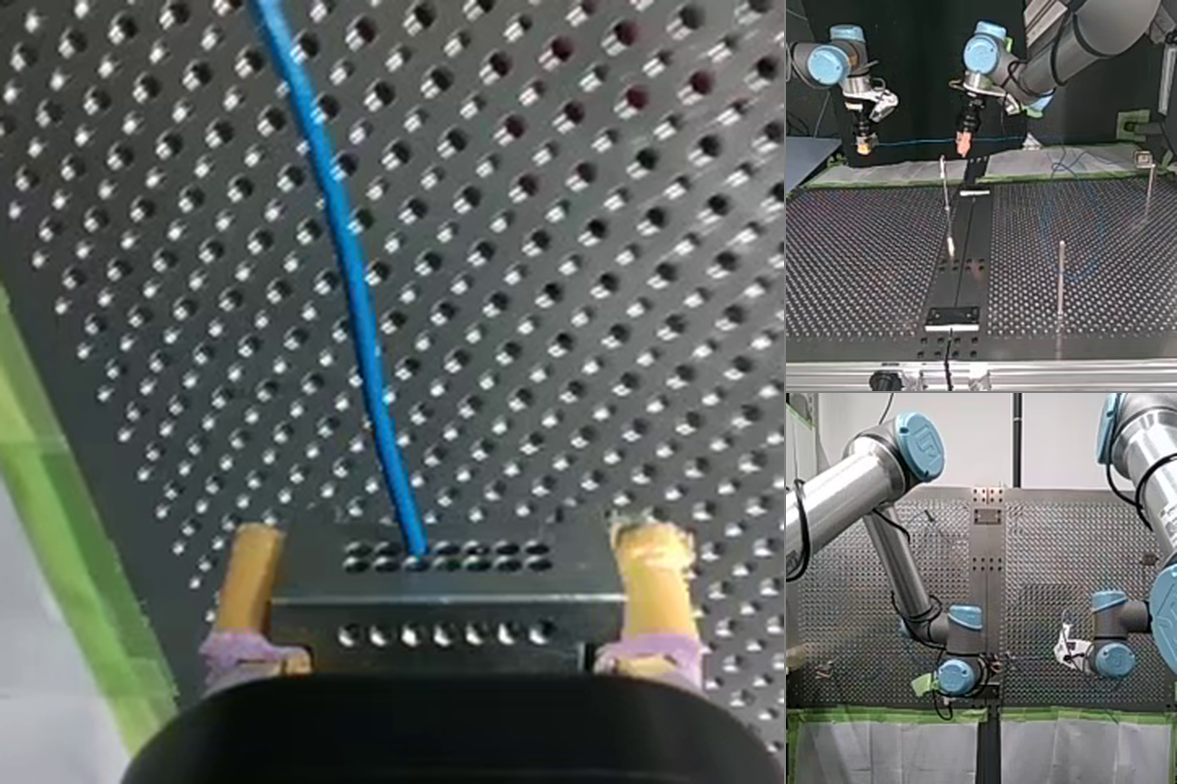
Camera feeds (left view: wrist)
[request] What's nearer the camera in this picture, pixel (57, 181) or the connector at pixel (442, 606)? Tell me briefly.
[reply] Looks like the connector at pixel (442, 606).
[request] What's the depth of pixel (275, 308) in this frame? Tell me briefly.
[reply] Looks like 14.9 inches.
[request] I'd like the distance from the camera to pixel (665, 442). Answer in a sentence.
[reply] I'd say 14.6 inches.
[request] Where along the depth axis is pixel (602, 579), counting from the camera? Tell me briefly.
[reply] Close to 4.3 inches.
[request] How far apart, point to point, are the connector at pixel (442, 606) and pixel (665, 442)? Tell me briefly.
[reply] Estimated: 11.0 inches.
